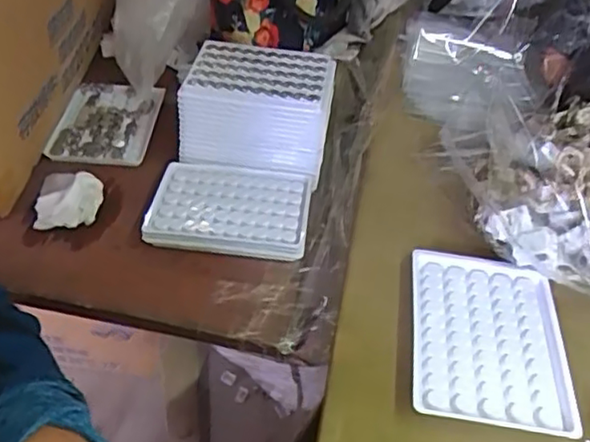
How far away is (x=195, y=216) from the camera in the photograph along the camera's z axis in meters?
0.523

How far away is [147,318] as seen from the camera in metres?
0.474

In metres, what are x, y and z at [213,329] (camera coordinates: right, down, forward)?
(-0.060, 0.079, 0.471)

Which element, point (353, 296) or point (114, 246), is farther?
point (114, 246)

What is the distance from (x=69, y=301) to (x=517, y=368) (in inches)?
12.48

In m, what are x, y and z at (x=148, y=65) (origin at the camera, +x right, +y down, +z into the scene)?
(-0.147, -0.156, 0.639)

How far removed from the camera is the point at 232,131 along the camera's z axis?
54.6 centimetres

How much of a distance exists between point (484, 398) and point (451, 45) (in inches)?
15.30

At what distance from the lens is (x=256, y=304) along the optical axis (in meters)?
0.490

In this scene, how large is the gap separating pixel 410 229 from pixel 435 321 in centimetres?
9.1

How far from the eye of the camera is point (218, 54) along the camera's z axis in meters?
0.586

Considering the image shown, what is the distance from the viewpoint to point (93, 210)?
53.6 cm

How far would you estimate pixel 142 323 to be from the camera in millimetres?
477

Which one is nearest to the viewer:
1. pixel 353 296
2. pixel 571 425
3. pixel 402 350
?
pixel 571 425

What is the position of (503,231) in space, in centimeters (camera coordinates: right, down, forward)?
(14.1, 0.7, 43.7)

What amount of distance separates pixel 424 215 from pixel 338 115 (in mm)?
186

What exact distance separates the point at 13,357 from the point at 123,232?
192mm

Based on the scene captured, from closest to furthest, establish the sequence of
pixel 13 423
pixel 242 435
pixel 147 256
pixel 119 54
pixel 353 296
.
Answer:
1. pixel 13 423
2. pixel 353 296
3. pixel 147 256
4. pixel 119 54
5. pixel 242 435

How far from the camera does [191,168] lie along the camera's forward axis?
57.0cm

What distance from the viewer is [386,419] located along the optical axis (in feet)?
1.228

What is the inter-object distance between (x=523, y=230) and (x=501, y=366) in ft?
0.308

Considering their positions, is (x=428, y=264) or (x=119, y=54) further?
(x=119, y=54)
